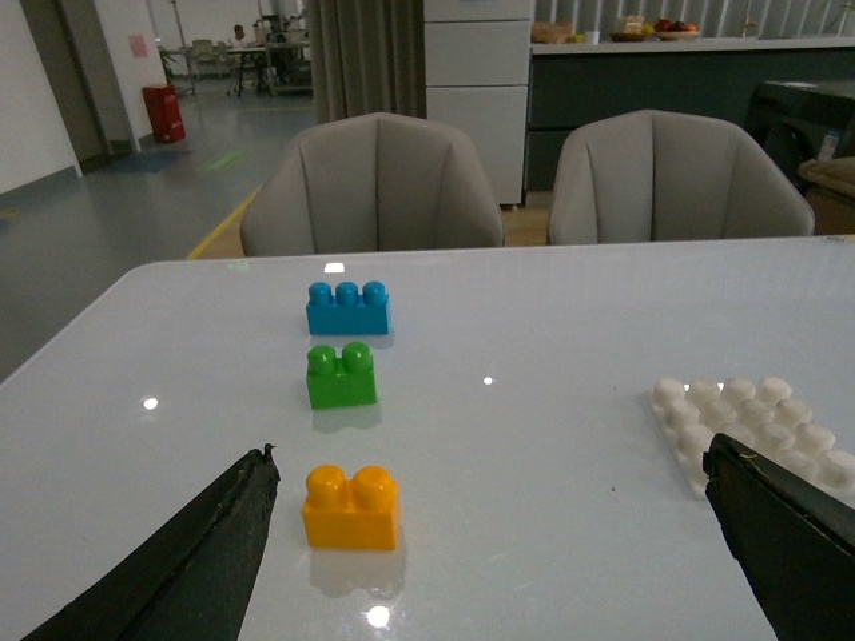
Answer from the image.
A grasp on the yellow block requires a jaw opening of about 6.6cm.
